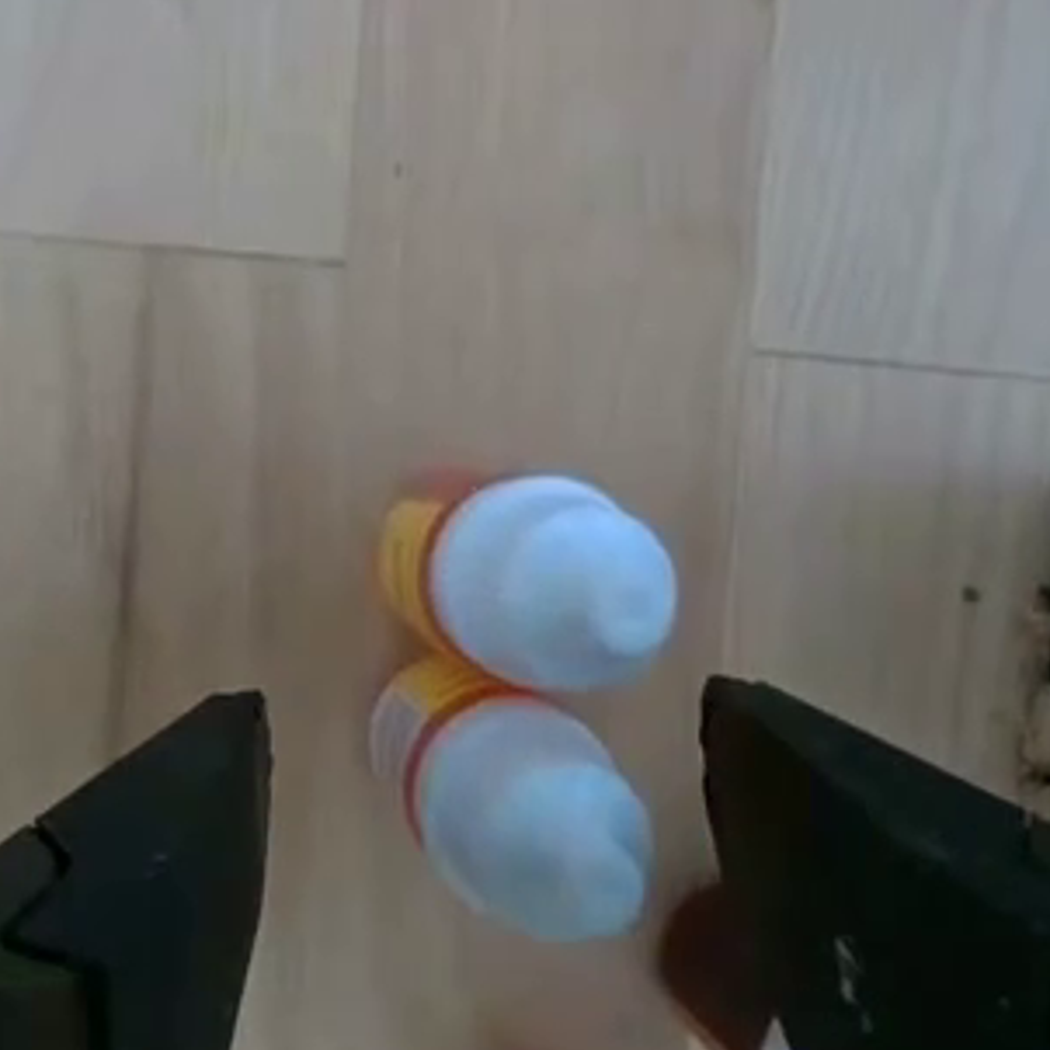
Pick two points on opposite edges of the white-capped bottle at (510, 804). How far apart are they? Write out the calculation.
Actual size ≈ 1.7 cm
Edges: (440, 875), (585, 730)
Apparent size = sqrt((585 - 440)^2 + (875 - 730)^2) = 205 px
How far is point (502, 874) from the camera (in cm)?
8.7
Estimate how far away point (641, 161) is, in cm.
12.5
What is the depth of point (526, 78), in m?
0.12
